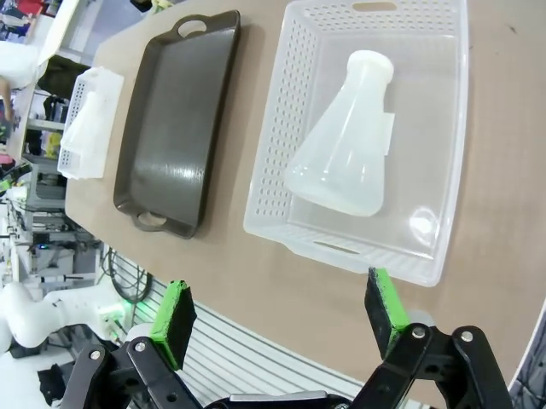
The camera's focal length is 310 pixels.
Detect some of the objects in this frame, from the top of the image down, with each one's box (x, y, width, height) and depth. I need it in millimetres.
translucent white plastic basket: [244, 0, 224, 286]; 301 mm
dark brown serving tray: [113, 11, 127, 228]; 553 mm
white plastic conical flask: [284, 50, 110, 166]; 287 mm
translucent white plastic basket: [58, 67, 66, 112]; 687 mm

